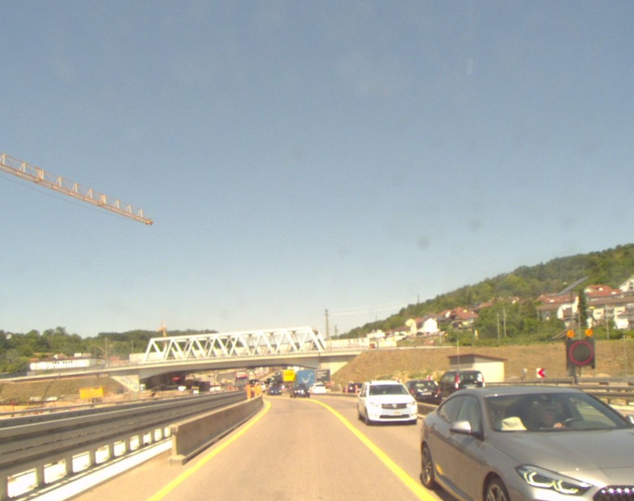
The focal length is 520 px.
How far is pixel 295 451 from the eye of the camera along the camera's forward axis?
1174cm

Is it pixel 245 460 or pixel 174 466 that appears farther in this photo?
pixel 245 460

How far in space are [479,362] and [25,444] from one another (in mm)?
67952

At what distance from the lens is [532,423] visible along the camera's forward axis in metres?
6.93

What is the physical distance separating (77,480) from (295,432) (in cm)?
889

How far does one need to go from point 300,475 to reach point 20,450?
14.6 ft

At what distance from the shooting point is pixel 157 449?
40.7 ft

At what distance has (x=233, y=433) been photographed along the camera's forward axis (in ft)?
54.0

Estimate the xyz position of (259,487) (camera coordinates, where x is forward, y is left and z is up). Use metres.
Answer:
(7.65, 0.93, -3.70)

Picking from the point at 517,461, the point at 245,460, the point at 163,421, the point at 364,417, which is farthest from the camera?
the point at 364,417

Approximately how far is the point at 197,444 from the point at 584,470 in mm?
8887

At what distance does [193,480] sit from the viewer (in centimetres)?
847

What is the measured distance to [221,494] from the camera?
24.0 ft

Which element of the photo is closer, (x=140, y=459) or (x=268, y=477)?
(x=268, y=477)

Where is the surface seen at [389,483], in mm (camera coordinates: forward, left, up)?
(7740, -1159, -3659)

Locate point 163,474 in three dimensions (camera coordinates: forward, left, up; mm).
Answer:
(9137, 2928, -4155)

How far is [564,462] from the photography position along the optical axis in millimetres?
4726

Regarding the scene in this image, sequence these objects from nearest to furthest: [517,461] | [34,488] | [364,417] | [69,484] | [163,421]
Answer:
[517,461] < [34,488] < [69,484] < [163,421] < [364,417]

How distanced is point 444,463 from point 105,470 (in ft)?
22.9

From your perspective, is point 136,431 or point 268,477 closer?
point 268,477

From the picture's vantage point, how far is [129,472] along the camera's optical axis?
358 inches

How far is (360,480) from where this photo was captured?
8.12 meters

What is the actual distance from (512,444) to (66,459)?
22.1 ft
